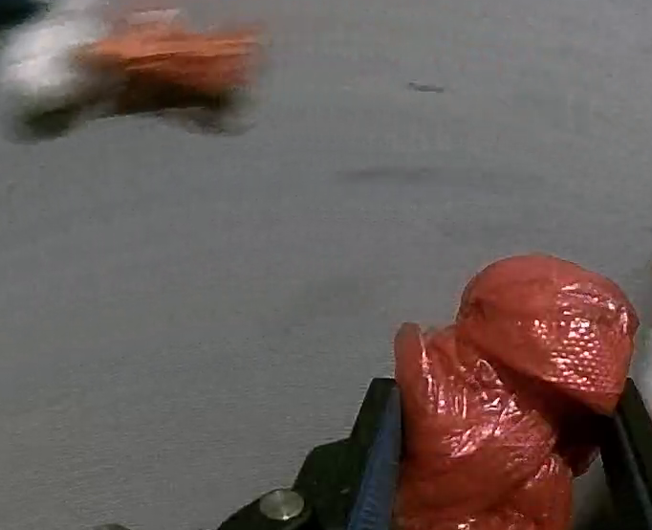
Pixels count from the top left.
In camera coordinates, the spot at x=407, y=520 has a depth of 0.10 m.
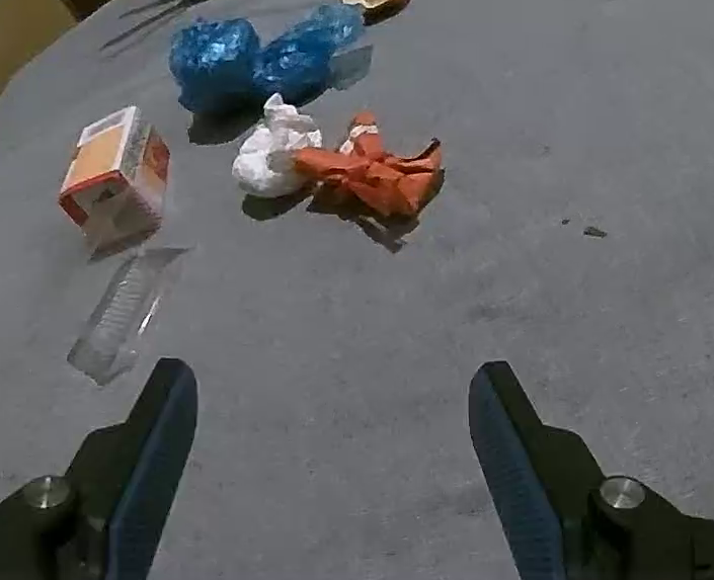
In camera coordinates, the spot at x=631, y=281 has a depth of 0.23 m.
